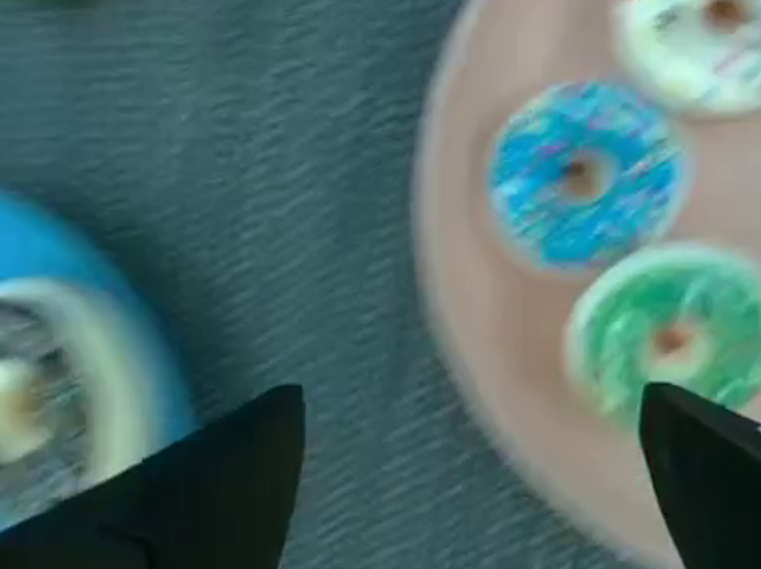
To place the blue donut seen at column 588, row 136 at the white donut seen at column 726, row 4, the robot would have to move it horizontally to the right in the image.
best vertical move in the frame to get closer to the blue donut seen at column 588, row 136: up
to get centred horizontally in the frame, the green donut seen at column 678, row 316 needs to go left.
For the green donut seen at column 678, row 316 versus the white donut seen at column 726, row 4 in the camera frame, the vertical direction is down.
